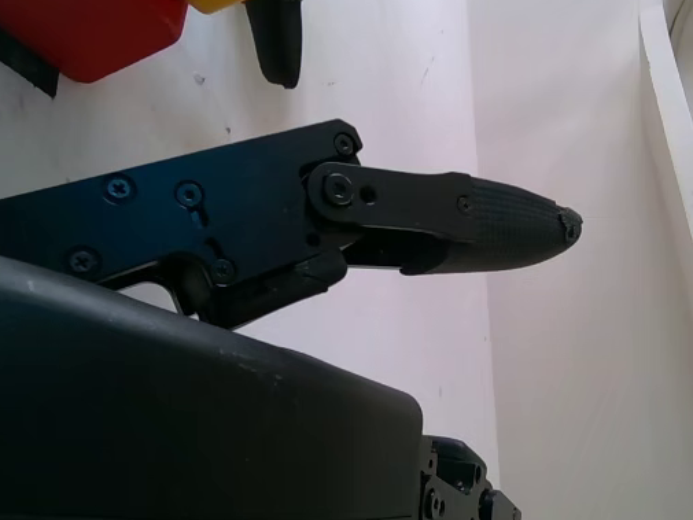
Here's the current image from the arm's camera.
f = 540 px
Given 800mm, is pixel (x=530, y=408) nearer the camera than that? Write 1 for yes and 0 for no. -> 1
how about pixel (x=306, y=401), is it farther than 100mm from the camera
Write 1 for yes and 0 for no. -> 0
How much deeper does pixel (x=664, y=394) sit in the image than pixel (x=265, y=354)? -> about 471mm
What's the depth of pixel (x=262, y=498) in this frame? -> about 68mm
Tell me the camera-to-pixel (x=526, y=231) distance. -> about 110mm
